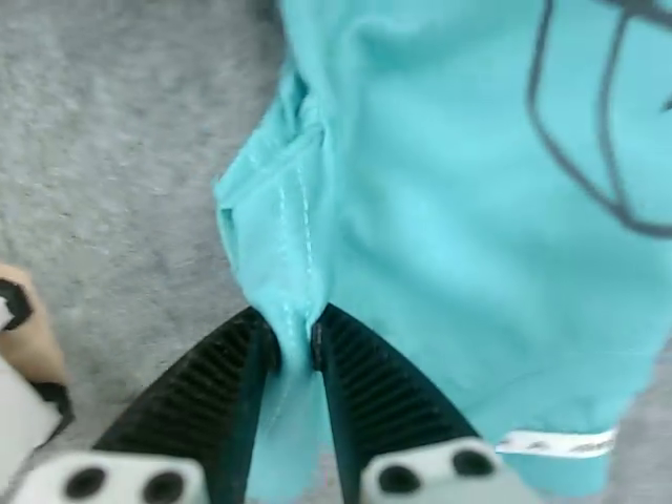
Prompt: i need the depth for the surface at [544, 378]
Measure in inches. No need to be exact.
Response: 7 inches

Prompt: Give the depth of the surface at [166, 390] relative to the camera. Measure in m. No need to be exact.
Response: 0.09 metres

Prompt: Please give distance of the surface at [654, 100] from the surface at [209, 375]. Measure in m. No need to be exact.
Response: 0.15 metres

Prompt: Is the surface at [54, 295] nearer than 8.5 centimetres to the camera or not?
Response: no

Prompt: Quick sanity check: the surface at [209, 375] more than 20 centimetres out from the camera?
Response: no

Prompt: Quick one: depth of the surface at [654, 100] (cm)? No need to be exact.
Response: 14 centimetres

